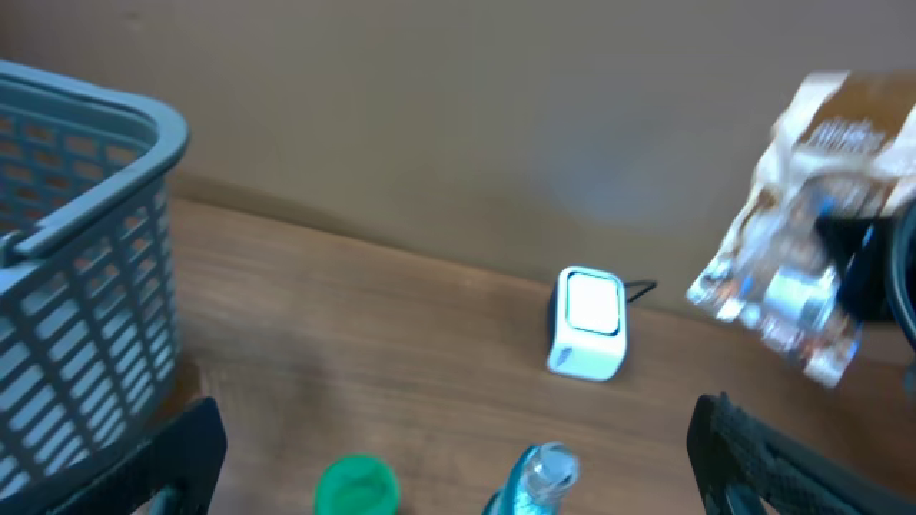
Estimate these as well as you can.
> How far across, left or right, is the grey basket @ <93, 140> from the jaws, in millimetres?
left 294
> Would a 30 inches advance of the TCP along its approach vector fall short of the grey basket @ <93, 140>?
no
